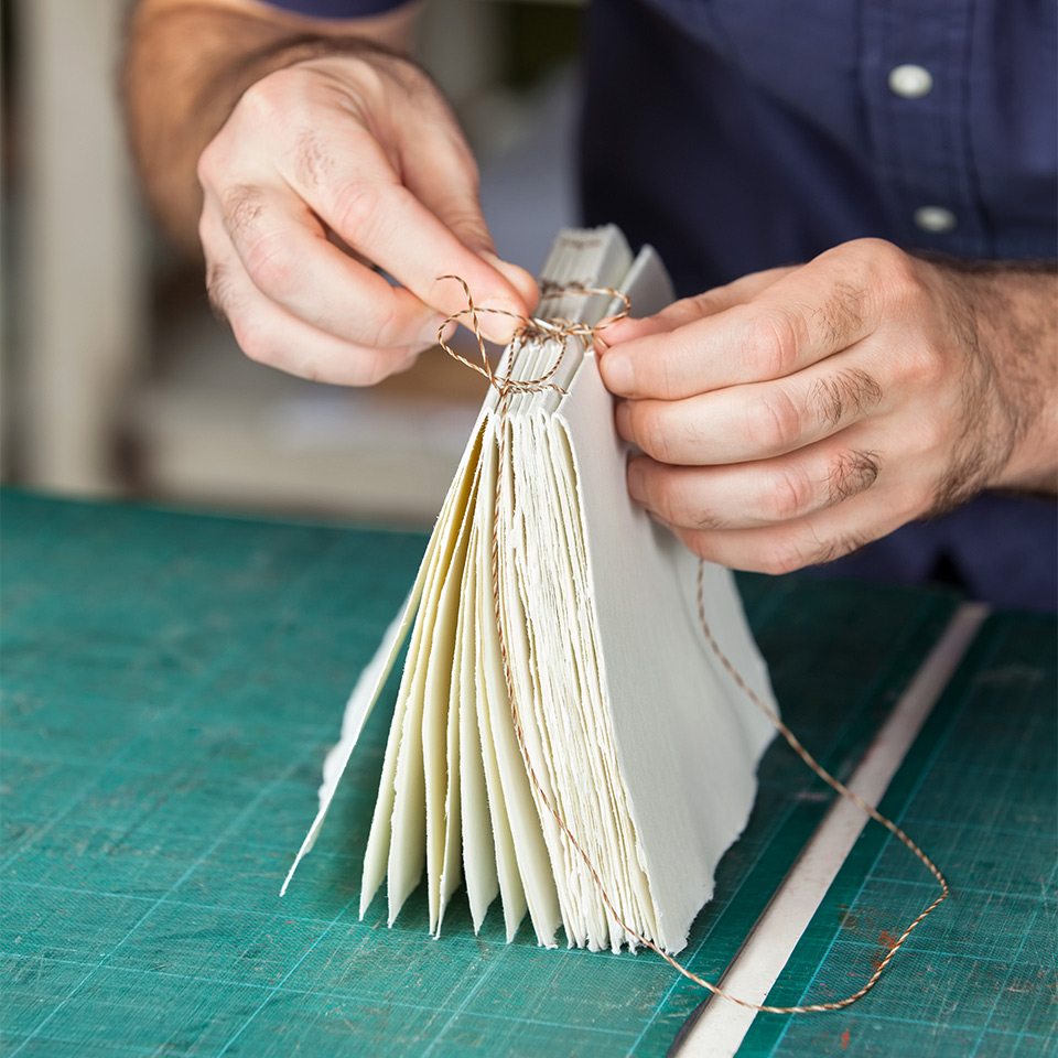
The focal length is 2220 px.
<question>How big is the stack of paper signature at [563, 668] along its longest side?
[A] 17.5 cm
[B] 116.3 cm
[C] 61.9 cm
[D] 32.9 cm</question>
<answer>A</answer>
